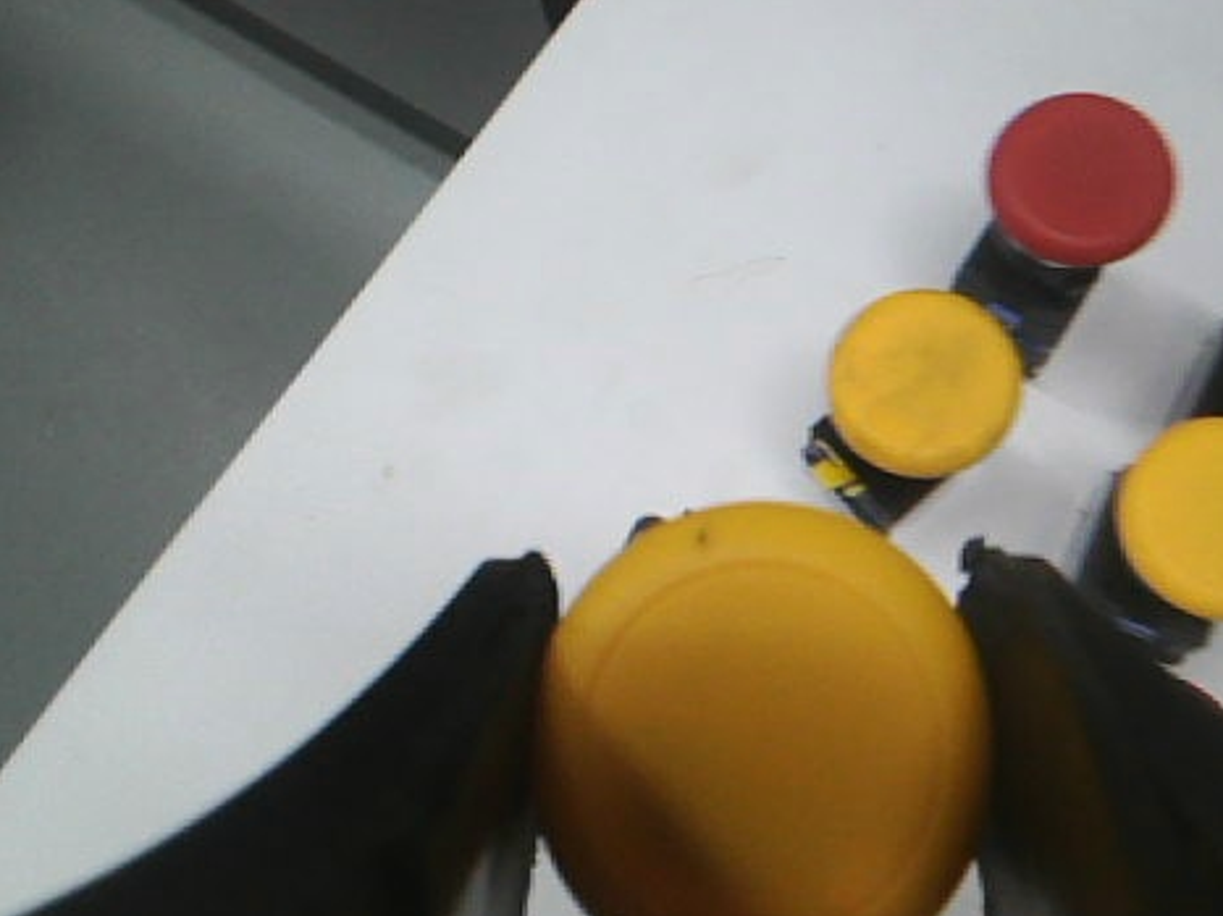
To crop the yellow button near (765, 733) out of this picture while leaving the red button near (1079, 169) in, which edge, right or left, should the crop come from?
Left.
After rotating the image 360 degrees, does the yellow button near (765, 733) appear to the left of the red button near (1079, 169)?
Yes.
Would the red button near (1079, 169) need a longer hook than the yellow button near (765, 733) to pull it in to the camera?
Yes.
